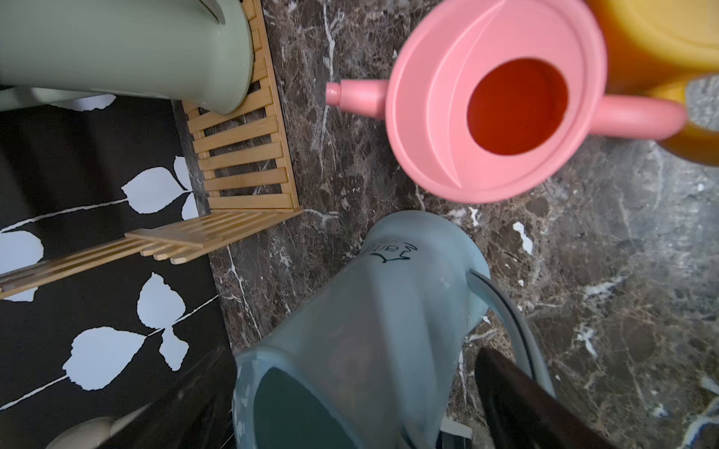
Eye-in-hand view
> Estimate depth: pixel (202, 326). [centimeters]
55.7cm.
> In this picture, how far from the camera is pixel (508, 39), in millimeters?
111mm.
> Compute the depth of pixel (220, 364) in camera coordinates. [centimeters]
8.5cm.
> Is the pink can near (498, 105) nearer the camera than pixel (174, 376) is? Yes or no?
Yes.
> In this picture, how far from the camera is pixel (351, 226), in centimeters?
33.0cm.
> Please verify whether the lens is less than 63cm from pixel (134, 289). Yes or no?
Yes.
